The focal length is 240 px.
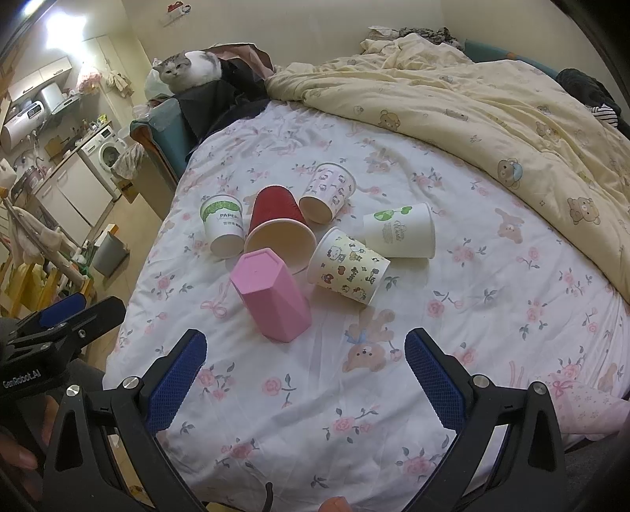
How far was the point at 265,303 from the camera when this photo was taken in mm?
211

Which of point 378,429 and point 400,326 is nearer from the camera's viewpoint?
point 378,429

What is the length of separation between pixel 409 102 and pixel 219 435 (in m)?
0.65

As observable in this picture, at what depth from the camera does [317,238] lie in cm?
33.9

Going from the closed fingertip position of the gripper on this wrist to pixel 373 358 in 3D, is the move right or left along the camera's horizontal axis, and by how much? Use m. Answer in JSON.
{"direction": "right", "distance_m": 0.066}

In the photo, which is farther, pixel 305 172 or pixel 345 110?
pixel 345 110

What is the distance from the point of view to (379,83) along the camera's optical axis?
481 mm

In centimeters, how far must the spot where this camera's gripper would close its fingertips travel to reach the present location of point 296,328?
12.4

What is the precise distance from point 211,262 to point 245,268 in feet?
0.54

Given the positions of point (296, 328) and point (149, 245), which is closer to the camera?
point (296, 328)

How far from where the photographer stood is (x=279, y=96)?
2.676 ft

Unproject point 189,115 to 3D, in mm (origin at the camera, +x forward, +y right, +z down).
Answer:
(579, -355, -445)

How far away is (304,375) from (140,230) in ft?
5.65

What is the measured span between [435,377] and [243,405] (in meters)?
0.21

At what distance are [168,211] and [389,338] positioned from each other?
107.3 cm

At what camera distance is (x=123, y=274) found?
1.21 metres

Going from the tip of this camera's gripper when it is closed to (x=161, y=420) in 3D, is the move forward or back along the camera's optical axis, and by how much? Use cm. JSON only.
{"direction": "back", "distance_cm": 6.9}

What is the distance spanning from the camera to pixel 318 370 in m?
0.23

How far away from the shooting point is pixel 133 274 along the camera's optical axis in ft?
3.85

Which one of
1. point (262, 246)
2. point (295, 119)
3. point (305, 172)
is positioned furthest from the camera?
point (295, 119)

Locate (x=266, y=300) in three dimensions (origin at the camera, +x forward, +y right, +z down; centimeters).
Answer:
(20.8, -3.4, 3.3)

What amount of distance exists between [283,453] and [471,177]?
0.47 meters

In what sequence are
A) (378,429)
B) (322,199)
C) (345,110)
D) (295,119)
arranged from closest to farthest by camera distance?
(378,429)
(322,199)
(345,110)
(295,119)

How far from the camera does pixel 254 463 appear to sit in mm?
168

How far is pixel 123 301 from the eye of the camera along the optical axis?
1.07 meters

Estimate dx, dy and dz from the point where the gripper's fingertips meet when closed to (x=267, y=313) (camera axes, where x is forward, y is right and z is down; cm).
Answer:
(9.2, -3.6, 1.1)

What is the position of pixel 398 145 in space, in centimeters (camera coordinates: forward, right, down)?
(42.2, 18.6, -23.3)
